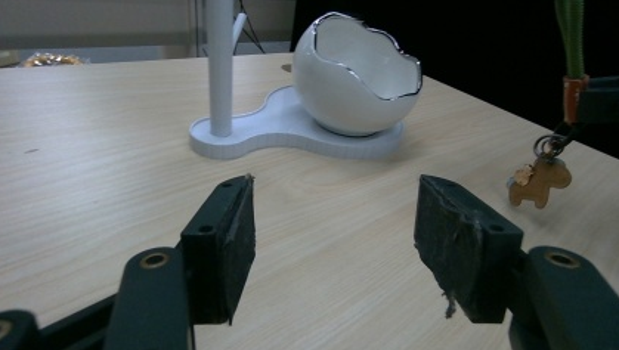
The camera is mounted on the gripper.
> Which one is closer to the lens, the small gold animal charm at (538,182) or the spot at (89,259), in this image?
the spot at (89,259)
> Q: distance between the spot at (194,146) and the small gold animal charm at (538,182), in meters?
around 0.306 m
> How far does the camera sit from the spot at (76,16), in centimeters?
around 128.1 cm
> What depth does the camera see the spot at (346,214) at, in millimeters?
around 260 mm
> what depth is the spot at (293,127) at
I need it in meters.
around 0.333 m
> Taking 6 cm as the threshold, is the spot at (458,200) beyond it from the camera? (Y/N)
Y
